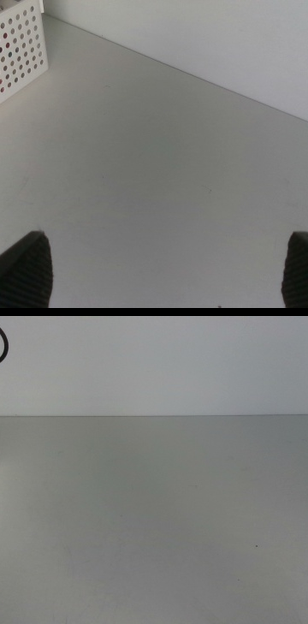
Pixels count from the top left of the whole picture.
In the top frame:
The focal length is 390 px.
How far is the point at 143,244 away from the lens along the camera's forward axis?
0.48 m

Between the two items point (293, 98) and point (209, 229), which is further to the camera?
point (293, 98)

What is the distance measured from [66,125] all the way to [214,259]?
1.040 feet

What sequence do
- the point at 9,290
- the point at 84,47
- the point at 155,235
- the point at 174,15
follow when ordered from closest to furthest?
the point at 9,290, the point at 155,235, the point at 174,15, the point at 84,47

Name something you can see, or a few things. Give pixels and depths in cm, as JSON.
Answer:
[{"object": "bare tabletop", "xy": [167, 171], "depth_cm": 56.0}]

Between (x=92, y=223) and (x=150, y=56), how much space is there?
0.38 metres

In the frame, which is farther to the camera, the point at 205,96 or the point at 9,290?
the point at 205,96

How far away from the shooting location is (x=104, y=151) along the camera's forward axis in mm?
584

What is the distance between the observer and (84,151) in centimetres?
58.4

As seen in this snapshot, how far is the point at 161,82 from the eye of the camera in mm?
705

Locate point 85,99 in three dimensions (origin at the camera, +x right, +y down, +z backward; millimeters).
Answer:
(-118, -94, -670)

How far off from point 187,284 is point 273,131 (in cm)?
30.0

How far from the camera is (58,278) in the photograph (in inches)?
17.50

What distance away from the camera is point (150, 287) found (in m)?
0.44

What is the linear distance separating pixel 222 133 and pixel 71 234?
0.28 m

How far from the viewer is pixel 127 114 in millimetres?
645

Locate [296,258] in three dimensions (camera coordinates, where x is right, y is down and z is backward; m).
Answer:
(0.040, 0.029, -0.110)

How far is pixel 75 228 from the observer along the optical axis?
19.29 inches
